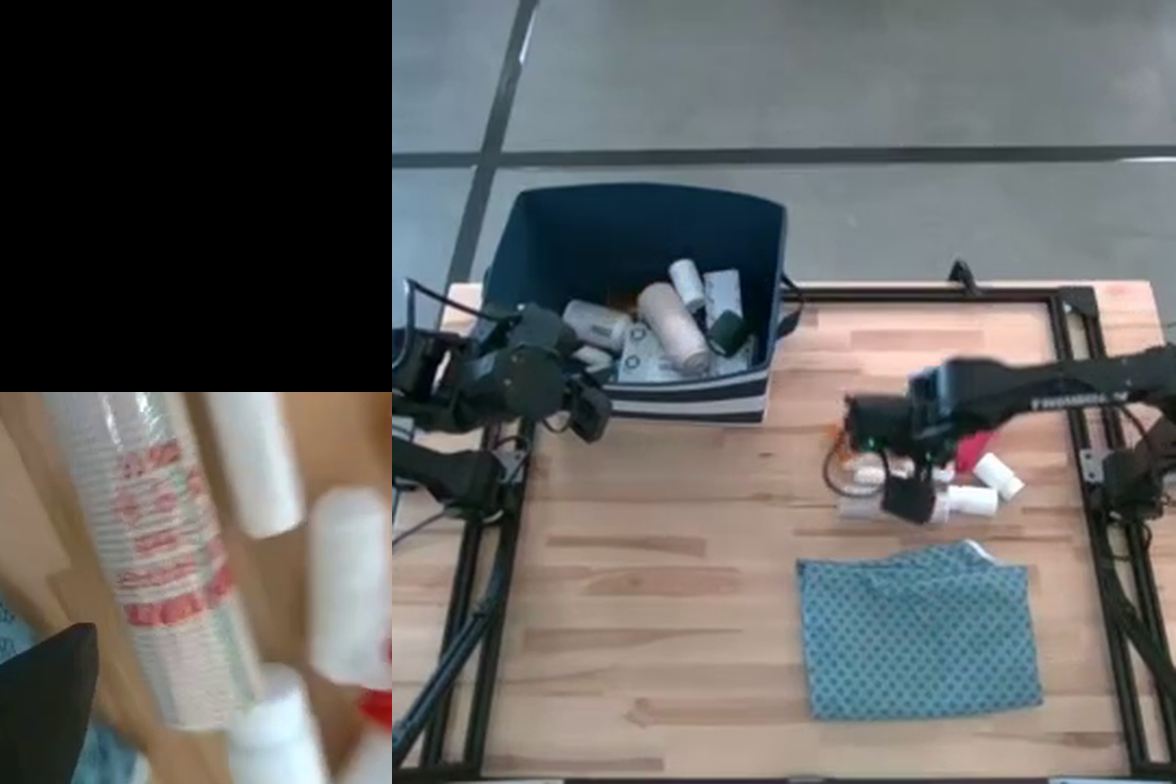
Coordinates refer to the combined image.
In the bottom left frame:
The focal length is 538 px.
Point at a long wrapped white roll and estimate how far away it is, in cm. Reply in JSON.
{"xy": [138, 498], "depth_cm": 17.3}
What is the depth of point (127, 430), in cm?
17.0
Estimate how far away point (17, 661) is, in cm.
8.5
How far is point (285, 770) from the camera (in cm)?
22.5
